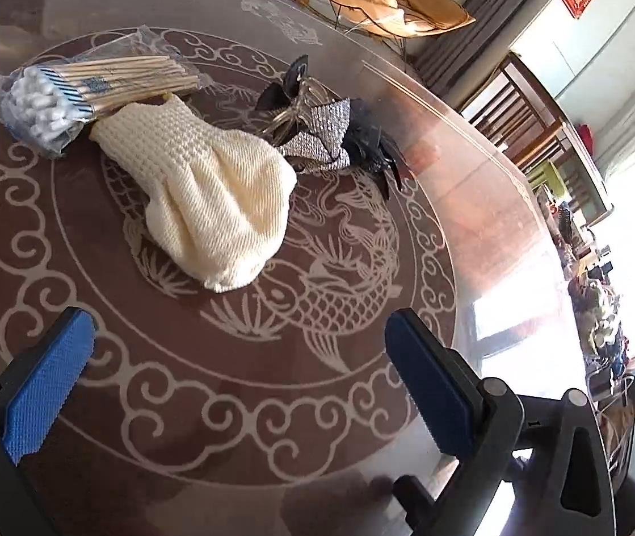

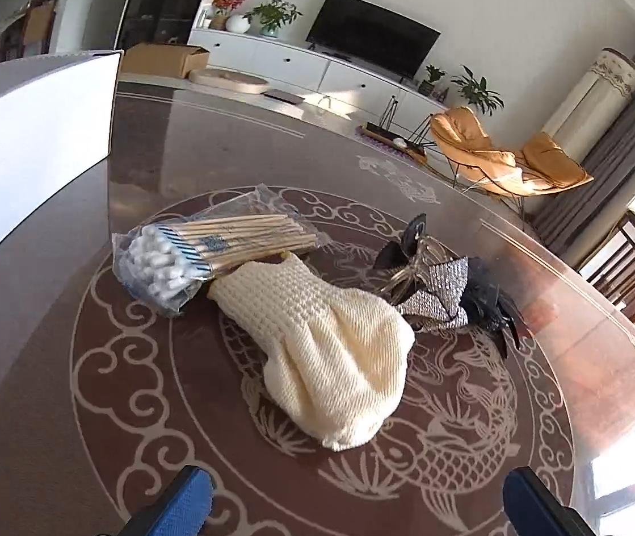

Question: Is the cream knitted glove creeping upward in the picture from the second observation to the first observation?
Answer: Yes

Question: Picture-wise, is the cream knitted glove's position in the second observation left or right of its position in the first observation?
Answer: Right

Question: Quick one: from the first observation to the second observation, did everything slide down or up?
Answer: Down

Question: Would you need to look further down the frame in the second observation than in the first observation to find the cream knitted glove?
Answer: Yes

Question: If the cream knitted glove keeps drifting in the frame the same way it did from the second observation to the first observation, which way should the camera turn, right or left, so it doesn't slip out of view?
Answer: Left

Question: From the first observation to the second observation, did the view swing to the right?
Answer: No

